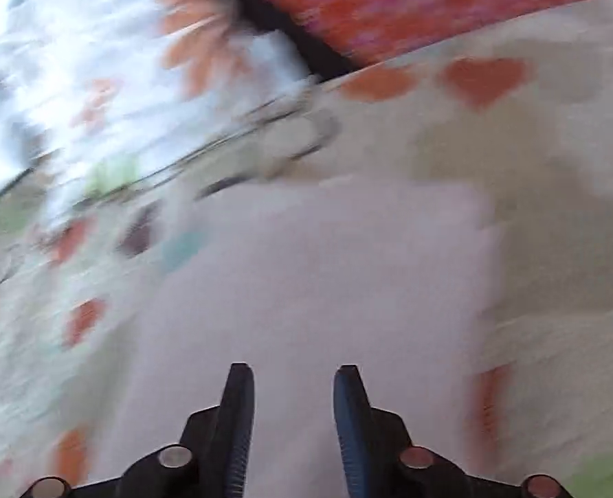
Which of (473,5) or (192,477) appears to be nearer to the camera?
(192,477)

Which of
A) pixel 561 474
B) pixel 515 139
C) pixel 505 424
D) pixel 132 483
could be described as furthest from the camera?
pixel 515 139

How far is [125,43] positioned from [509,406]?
50.9 centimetres

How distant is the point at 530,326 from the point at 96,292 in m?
0.416

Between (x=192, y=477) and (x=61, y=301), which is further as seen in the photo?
(x=61, y=301)

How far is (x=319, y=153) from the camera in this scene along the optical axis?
38.1 centimetres

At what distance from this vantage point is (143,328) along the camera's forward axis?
0.258 metres

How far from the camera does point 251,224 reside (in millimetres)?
285

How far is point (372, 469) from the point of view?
0.242 feet

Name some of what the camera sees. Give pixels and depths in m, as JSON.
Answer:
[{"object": "pink cloth", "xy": [318, 288], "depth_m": 0.228}]

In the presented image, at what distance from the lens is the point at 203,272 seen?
0.269m

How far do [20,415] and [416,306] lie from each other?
41.2cm

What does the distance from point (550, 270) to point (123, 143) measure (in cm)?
48.0

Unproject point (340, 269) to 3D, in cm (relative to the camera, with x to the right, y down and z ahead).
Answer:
(1.9, 1.1, 23.3)

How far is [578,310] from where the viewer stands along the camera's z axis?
0.640 feet

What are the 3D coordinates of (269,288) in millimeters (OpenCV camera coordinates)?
(-21, 22, 237)

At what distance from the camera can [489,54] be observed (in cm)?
37.0

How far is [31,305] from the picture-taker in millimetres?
475
